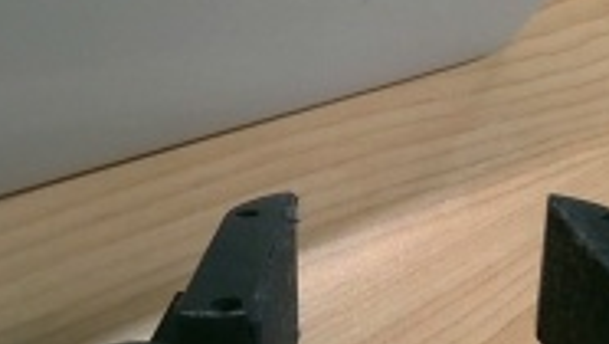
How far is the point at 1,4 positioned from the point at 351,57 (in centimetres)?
10.1

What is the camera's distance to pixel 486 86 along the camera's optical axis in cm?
24.7

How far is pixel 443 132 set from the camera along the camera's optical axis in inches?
8.92

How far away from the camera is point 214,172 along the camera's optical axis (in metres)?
0.190

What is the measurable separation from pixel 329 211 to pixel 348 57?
0.138 feet

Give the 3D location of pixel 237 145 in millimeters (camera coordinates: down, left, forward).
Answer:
(-7, 18, 198)

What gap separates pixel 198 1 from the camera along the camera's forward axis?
14.1 centimetres

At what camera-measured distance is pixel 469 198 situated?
213mm

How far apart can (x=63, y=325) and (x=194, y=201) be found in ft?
0.149

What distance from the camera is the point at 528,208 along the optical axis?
0.218 meters

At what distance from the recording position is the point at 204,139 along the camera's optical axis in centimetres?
19.6

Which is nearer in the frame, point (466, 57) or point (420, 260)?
point (420, 260)

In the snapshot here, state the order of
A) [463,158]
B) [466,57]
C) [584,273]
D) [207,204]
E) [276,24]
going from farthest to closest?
1. [466,57]
2. [463,158]
3. [207,204]
4. [276,24]
5. [584,273]

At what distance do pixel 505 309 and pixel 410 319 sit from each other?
0.099ft

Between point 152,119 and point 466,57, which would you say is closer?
point 152,119

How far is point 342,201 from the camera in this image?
0.198m

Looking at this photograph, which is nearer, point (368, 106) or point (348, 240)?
point (348, 240)

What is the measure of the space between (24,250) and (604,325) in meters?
0.128

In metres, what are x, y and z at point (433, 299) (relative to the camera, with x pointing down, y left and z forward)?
(0.034, -0.035, 0.187)

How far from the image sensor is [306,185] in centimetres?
19.7

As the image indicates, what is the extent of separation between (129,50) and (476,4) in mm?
112

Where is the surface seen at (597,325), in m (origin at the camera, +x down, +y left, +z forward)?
(0.018, -0.035, 0.082)

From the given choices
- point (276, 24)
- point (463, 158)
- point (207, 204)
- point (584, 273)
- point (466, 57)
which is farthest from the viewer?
point (466, 57)
